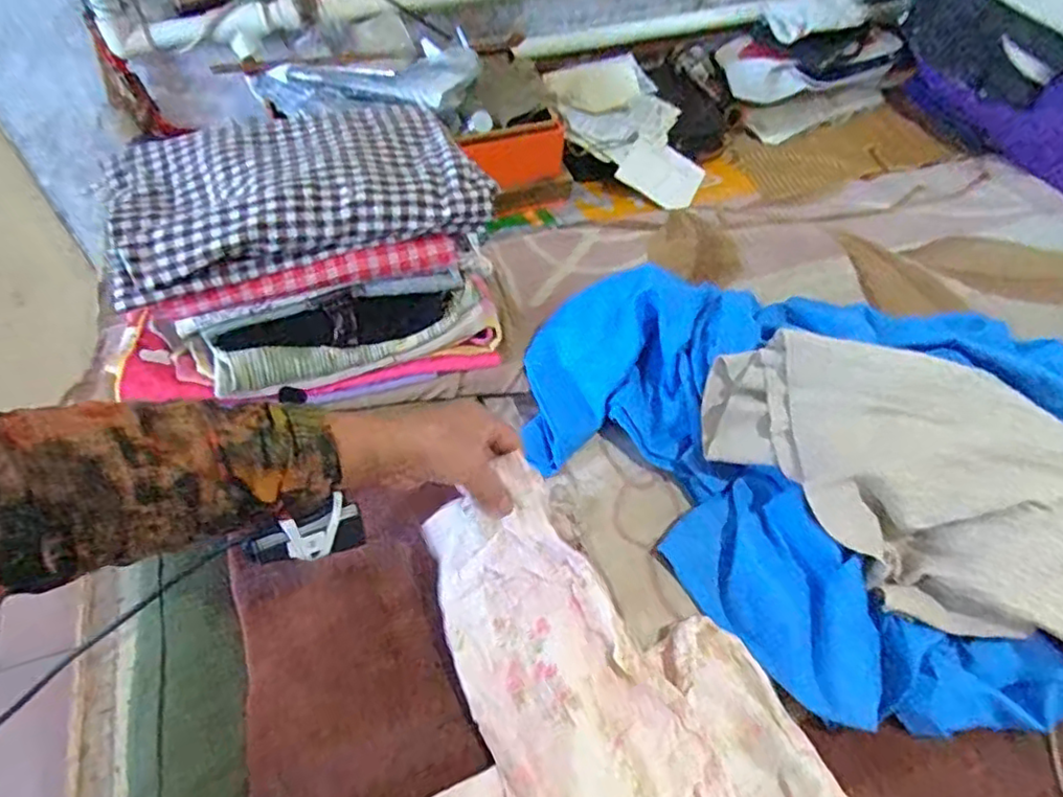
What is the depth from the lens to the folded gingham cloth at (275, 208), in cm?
64.9
